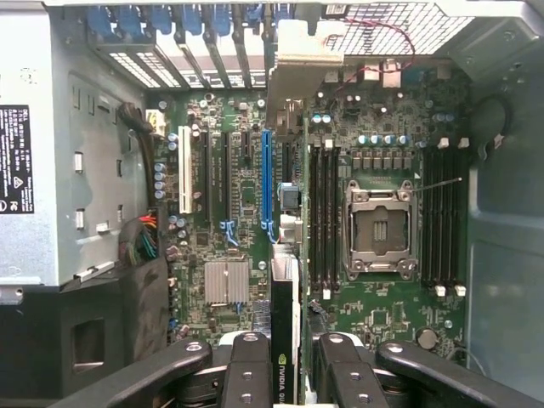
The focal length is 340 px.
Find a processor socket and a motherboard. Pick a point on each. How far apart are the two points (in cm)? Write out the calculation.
Processor socket: pixel (380, 223), depth ≈ 34.1 cm
Motherboard: pixel (382, 187), depth ≈ 34.2 cm
Difference in the image plane ≈ 3.7 cm
Depth difference = 34.2 - 34.1 = 0.1 cm
Distance = √(difference in the image plane² + depth difference²) = √(3.7² + 0.1²) = 3.7 cm
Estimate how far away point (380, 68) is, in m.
0.31
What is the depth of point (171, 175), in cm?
34.1
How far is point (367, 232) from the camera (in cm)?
34.1
